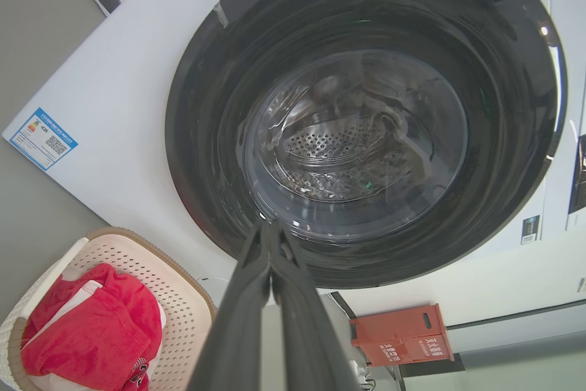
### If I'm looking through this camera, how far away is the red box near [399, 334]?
It's 119.6cm away.

